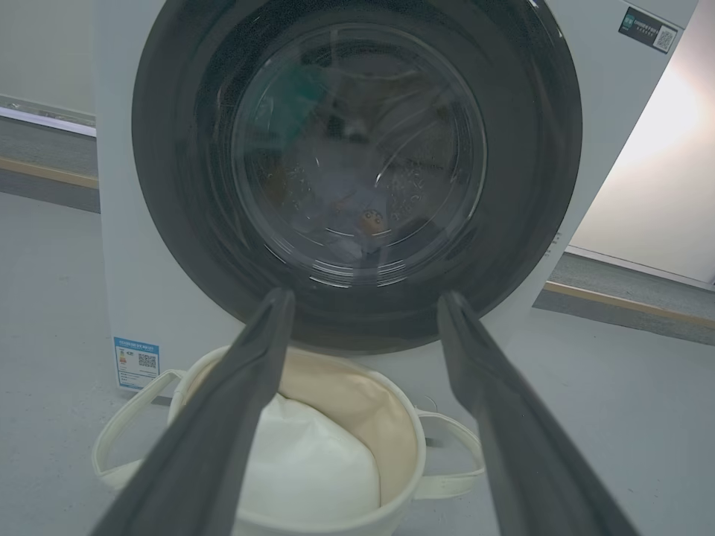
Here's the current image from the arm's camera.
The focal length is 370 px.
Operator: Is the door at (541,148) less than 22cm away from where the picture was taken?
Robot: Nope
